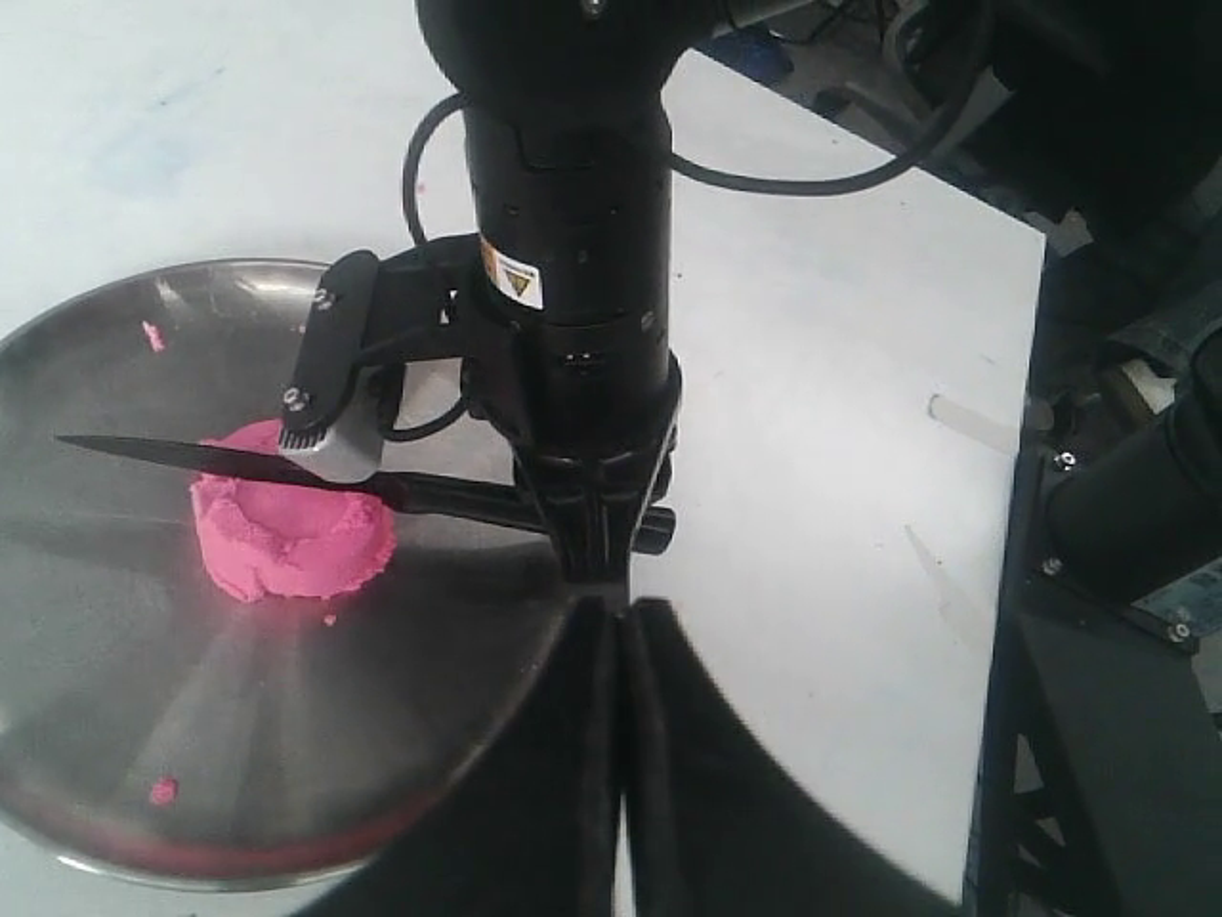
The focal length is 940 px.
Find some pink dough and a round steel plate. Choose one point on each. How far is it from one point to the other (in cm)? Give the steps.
Pink dough: pixel (289, 541), depth ≈ 34.3 cm
Round steel plate: pixel (115, 747), depth ≈ 31.5 cm
Gap across the image ≈ 8.0 cm
Depth gap = 34.3 - 31.5 = 2.8 cm
Straight-line distance = sqrt(gap across the image^2 + depth gap^2) = sqrt(8.0^2 + 2.8^2) = 8.5 cm
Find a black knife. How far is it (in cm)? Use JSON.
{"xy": [174, 457], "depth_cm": 36.1}
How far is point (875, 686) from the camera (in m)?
0.417
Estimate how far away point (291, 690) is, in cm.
34.1
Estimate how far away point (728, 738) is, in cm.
8.3
